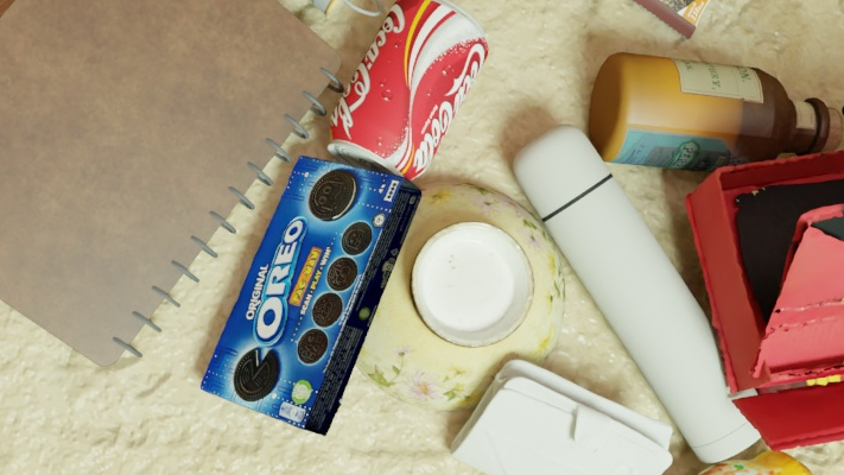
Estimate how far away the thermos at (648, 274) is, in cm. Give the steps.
Opposite edges: (539, 138), (744, 451)
Physical size parallel to the image plane ≈ 23.1 cm
Size in the image = √((744 − 539)² + (451 − 138)²) = 374 px
Focal length ≈ 1090 px
Depth = focal length × physical size / size in the image = 1090 × 23.1 / 374 = 67.3 cm
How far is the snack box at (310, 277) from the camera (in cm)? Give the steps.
Opposite edges: (360, 168), (261, 414)
Physical size parallel to the image plane ≈ 15.0 cm
Size in the image = √((360 − 261)² + (414 − 168)²) = 265 px
Depth = focal length × physical size / size in the image = 1090 × 15.0 / 265 = 61.7 cm
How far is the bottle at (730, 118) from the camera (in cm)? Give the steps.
Opposite edges: (590, 105), (842, 132)
Physical size parallel to the image plane ≈ 16.0 cm
Size in the image = √((842 − 590)² + (132 − 105)²) = 253 px
Depth = focal length × physical size / size in the image = 1090 × 16.0 / 253 = 68.9 cm
